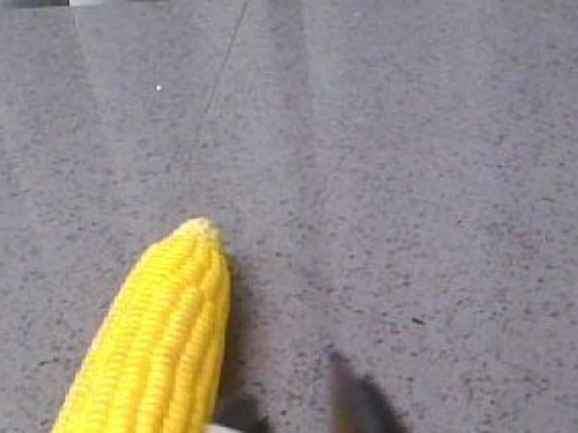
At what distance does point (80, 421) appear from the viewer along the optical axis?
32.6cm

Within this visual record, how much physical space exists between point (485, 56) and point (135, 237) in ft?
0.822

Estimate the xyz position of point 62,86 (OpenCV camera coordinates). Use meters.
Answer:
(-0.144, -0.082, 0.636)

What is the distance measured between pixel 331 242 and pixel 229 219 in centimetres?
5.6

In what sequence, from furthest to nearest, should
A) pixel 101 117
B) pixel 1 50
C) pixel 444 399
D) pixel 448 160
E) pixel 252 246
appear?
pixel 1 50
pixel 101 117
pixel 448 160
pixel 252 246
pixel 444 399

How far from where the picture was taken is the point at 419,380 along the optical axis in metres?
0.388

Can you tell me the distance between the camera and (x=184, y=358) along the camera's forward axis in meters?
0.353

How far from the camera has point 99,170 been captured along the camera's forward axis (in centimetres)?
54.6

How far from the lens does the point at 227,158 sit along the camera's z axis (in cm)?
54.3

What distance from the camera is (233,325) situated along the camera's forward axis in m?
0.428

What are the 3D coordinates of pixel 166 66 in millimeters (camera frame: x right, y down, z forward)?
(-79, -97, 645)

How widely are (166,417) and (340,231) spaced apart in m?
0.169

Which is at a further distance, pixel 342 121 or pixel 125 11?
pixel 125 11

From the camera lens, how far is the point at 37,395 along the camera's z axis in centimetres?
40.4

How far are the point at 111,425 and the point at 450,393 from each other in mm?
132

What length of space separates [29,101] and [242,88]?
134mm

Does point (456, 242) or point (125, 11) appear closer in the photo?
point (456, 242)

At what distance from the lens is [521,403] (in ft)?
1.226

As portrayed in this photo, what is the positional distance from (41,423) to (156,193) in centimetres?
16.2

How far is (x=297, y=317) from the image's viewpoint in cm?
42.7

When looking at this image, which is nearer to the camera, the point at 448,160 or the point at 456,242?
the point at 456,242

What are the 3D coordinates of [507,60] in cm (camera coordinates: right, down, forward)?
(13.0, -9.3, 59.8)

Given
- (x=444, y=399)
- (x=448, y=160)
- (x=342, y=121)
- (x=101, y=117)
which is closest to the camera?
(x=444, y=399)
